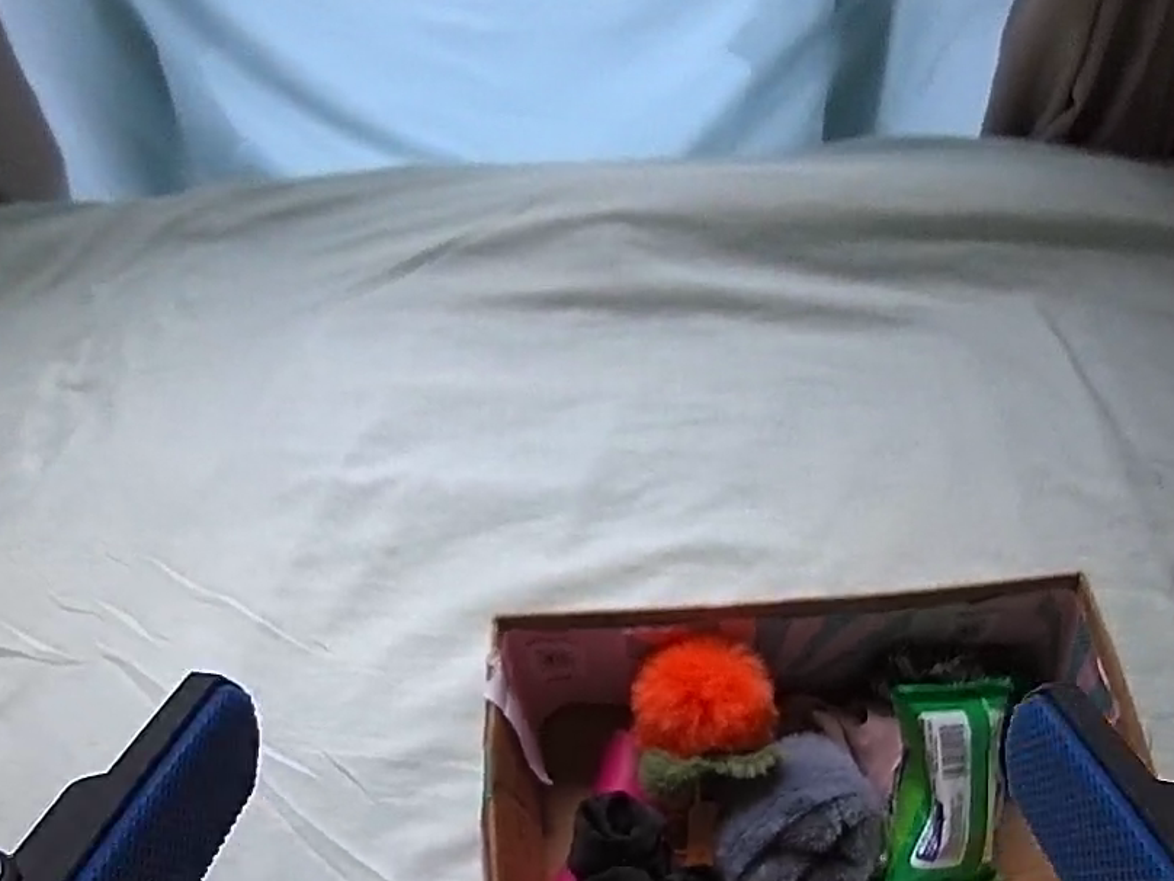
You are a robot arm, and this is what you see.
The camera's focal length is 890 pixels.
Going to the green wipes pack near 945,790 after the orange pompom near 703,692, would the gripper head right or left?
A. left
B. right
B
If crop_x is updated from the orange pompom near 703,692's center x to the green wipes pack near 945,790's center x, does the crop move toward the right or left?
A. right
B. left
A
